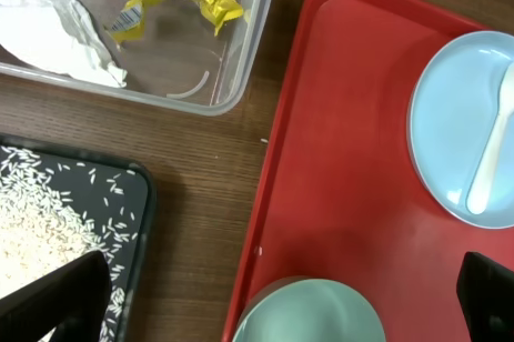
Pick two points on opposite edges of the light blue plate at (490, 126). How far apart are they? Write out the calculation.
True size ≈ 18.6 cm
Edges: (490, 31), (490, 228)
Apparent size = 228 − 31 = 197 px
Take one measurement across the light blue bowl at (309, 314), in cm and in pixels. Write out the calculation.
True size ≈ 9.5 cm
Edges: (245, 310), (374, 310)
Apparent size = 374 − 245 = 129 px
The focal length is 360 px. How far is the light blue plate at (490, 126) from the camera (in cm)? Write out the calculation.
Depth = focal length × true size / apparent size = 360 × 18.6 / 197 = 34.0 cm
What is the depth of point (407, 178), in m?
0.333
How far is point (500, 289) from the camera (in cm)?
7.7
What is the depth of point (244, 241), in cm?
27.9
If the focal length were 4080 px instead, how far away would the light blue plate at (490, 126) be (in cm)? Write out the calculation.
Depth = focal length × true size / apparent size = 4080 × 18.6 / 197 = 385.2 cm
